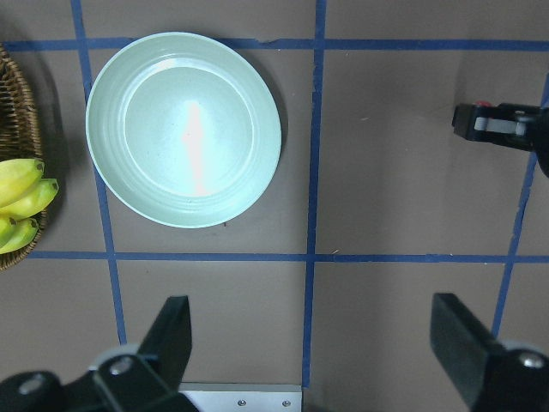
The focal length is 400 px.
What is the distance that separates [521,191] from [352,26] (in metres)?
0.26

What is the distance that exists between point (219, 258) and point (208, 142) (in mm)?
140

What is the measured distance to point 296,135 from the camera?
1.408 feet

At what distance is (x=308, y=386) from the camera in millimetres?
542

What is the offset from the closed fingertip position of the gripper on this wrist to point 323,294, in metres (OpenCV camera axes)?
(0.041, 0.072, 0.335)

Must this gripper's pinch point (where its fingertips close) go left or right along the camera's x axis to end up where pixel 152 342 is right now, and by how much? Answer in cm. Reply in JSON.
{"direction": "left", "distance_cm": 4.7}

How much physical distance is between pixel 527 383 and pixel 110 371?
9.7 centimetres

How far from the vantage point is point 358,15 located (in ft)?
1.28

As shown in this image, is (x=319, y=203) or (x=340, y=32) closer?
(x=340, y=32)

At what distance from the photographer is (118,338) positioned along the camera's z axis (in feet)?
1.70

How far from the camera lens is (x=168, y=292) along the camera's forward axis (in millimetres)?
494

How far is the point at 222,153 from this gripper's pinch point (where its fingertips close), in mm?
296

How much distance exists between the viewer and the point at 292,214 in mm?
459

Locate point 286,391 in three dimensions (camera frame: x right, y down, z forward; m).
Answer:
(0.006, 0.248, 0.533)

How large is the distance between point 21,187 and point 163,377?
0.33m

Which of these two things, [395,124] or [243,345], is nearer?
[395,124]

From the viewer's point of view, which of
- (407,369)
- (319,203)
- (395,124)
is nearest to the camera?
(395,124)

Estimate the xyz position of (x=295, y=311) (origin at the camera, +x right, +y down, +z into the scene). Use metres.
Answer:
(0.018, 0.133, 0.502)

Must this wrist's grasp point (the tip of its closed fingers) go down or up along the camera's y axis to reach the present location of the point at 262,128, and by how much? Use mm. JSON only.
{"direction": "up", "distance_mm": 118}

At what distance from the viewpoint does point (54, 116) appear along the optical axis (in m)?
0.42

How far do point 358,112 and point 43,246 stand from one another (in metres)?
0.40

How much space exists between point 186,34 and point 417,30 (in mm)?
224

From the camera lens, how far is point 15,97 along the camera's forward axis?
40.4cm

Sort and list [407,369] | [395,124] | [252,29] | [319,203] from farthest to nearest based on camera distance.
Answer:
[407,369], [319,203], [395,124], [252,29]

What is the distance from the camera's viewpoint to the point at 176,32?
1.223 ft

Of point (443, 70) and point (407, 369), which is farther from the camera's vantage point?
point (407, 369)

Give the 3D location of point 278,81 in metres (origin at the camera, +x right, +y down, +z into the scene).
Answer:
(-0.003, -0.127, 0.411)
